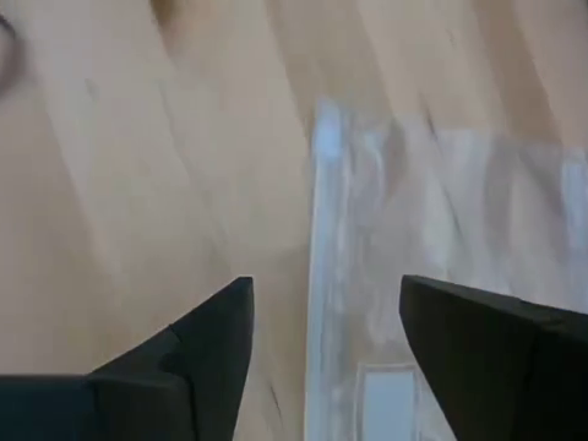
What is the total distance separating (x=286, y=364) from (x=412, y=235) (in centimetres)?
7.4

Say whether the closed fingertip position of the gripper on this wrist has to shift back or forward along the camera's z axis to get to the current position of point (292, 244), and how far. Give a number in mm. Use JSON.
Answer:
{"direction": "forward", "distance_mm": 43}

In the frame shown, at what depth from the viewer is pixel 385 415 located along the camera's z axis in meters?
0.153

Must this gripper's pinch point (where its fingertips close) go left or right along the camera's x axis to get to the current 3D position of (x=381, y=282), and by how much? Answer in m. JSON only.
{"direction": "right", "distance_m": 0.026}

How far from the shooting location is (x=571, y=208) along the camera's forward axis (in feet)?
0.634

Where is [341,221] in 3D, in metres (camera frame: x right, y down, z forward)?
(0.019, 0.000, 0.159)

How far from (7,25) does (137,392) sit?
5.81 inches

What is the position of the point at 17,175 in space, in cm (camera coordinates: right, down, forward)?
(-9.2, -1.5, 12.9)

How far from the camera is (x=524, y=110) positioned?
19.4 centimetres

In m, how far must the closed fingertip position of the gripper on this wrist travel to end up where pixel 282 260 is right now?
0.044

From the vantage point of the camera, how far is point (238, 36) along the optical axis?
0.158 metres

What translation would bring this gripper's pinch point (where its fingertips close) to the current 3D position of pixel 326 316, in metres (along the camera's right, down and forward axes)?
(0.003, 0.018, 0.043)

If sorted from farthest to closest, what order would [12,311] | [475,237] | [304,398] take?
1. [475,237]
2. [304,398]
3. [12,311]

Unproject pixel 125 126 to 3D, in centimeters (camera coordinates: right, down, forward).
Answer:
(-6.0, -3.4, 14.1)

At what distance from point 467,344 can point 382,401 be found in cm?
9.3

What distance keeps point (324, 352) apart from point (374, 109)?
102mm

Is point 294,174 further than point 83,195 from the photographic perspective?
Yes

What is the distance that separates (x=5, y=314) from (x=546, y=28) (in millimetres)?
271

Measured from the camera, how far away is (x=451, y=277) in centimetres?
16.9

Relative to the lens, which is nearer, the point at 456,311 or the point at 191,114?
the point at 456,311

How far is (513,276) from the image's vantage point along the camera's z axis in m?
0.179

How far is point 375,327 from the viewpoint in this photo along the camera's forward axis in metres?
0.157

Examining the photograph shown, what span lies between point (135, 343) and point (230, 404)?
2.45 inches

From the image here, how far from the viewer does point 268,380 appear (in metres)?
0.143

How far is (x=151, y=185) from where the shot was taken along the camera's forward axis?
14.1 cm

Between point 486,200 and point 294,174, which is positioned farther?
point 486,200

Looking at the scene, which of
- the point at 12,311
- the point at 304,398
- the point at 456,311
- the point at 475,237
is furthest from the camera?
the point at 475,237
